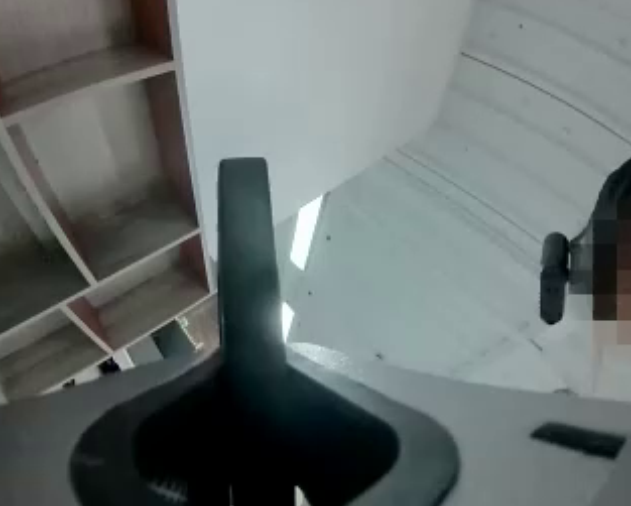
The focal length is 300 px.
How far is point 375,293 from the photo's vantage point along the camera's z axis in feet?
9.150

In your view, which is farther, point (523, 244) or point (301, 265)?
point (301, 265)

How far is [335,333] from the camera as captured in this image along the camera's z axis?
351.0 cm

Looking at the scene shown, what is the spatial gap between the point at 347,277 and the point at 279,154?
2.231m

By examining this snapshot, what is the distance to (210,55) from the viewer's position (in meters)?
0.474

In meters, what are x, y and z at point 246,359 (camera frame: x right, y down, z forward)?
(-0.021, 0.035, 0.096)

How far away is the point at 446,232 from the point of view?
2.075 m

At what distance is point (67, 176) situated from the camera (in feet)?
1.311

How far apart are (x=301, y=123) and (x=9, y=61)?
70.9 centimetres

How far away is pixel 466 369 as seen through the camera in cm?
244.0

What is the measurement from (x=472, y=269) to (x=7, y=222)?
2.336 meters

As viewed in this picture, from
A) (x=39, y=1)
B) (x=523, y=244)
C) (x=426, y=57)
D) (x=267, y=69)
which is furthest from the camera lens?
(x=523, y=244)

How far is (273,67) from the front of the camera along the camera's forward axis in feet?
1.994

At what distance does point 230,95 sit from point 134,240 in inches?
14.54

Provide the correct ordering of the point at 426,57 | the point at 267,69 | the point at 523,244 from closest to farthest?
1. the point at 267,69
2. the point at 426,57
3. the point at 523,244

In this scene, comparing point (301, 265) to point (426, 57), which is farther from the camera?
point (301, 265)

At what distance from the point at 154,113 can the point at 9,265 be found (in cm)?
40.9

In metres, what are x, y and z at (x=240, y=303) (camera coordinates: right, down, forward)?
(-0.024, 0.017, 0.097)

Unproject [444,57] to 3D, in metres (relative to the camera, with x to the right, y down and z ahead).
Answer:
(0.664, -0.901, 1.261)

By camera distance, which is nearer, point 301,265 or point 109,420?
point 109,420

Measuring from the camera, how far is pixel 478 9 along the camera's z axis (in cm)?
123.2

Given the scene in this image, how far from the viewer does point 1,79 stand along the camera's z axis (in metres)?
0.218

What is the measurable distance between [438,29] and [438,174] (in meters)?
0.975
